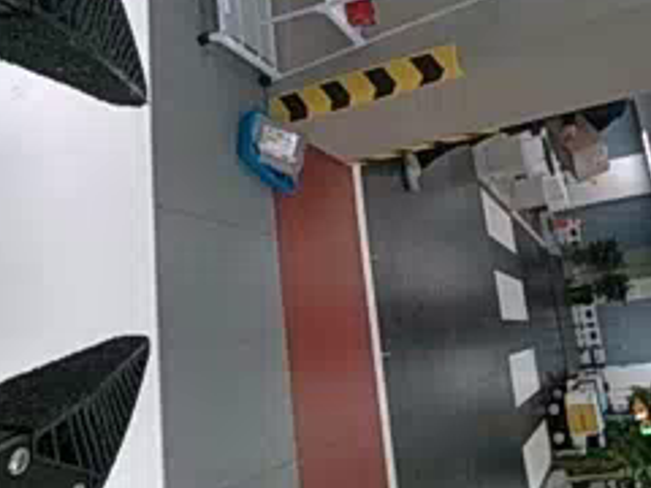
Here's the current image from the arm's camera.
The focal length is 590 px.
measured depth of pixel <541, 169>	26 ft
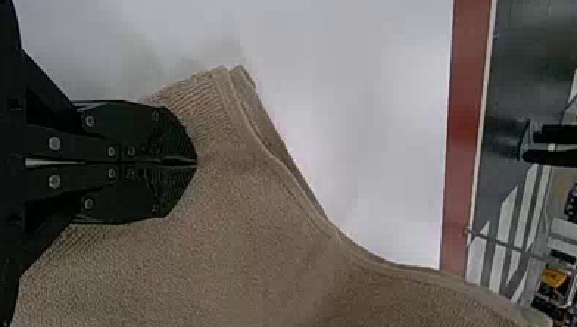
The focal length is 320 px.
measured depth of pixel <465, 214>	9 ft
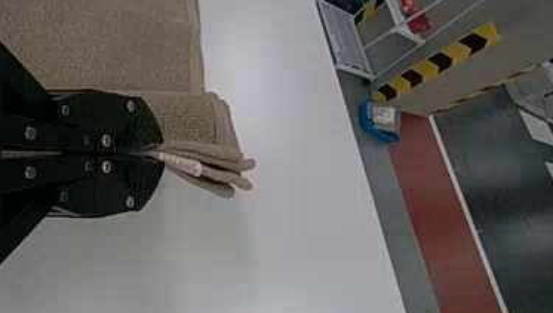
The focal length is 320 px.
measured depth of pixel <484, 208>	9 ft
